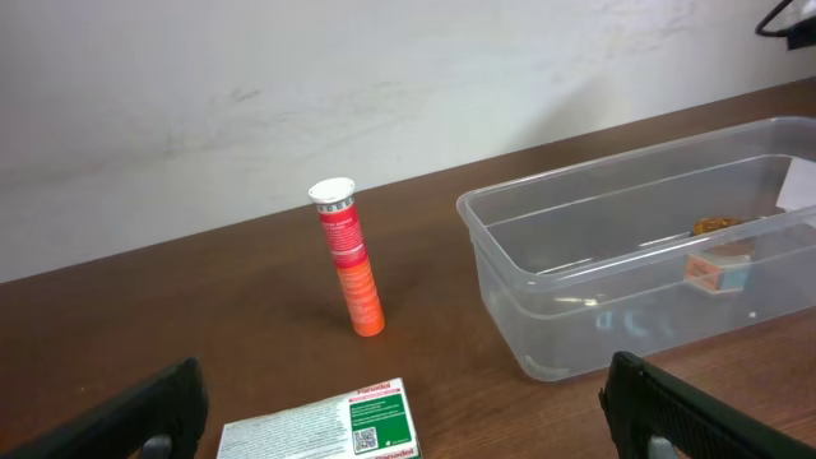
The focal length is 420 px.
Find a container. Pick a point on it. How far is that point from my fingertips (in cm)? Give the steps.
Where the fingertips would meet: pixel (405, 377), depth ≈ 9.5 cm
Container: pixel (584, 241), depth ≈ 38.5 cm
Forward = object depth - fingertip depth = 38.5 - 9.5 = 29.0 cm
Right of the fingertips ≈ 16.4 cm
Down from the fingertips ≈ -2.3 cm
Distance = sqrt(forward^2 + right^2 + down^2) = sqrt(29.0^2 + 16.4^2 + (-2.3)^2) = 33.4 cm
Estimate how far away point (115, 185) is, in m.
0.562
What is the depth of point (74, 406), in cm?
34.7
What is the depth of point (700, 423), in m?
0.065
